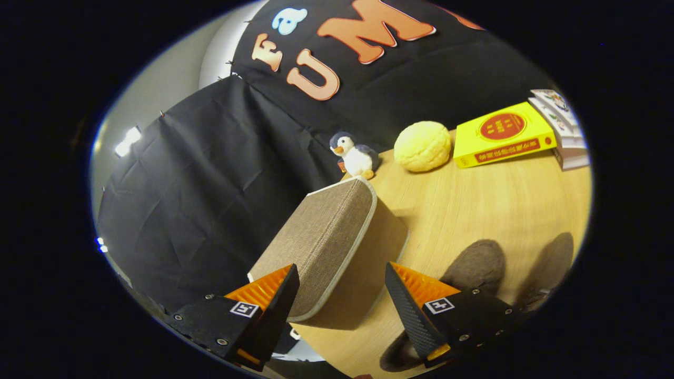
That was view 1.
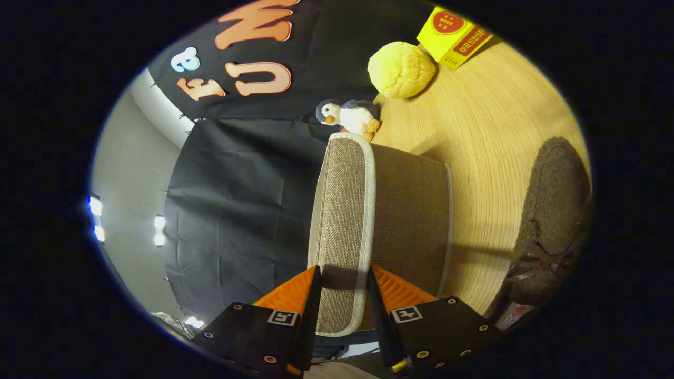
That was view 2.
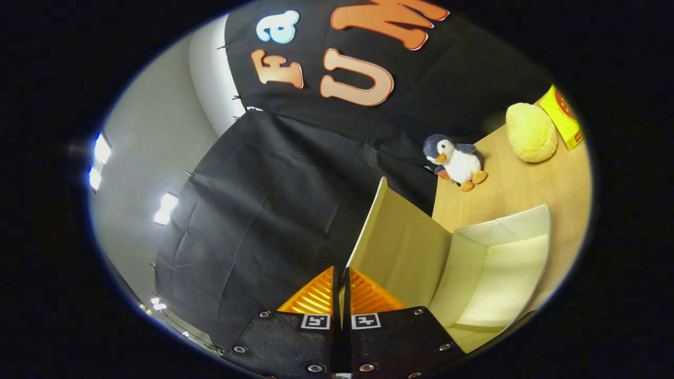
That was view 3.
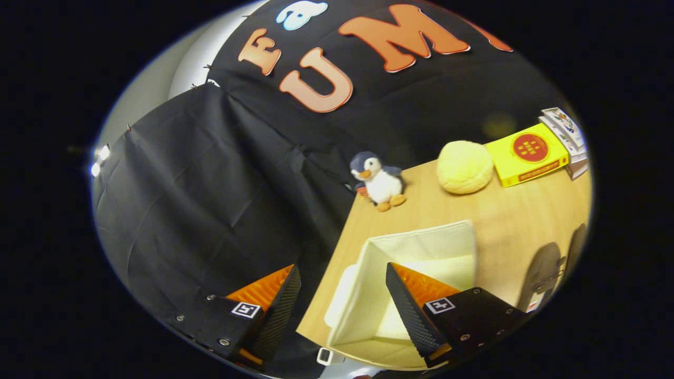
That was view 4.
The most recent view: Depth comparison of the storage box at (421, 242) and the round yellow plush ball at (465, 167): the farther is the round yellow plush ball.
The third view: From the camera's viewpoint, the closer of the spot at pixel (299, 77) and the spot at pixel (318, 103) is the spot at pixel (299, 77).
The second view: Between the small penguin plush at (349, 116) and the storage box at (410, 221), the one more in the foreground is the storage box.
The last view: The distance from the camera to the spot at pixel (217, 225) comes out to 59.1 cm.
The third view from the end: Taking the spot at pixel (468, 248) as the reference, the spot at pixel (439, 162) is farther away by 5.1 cm.
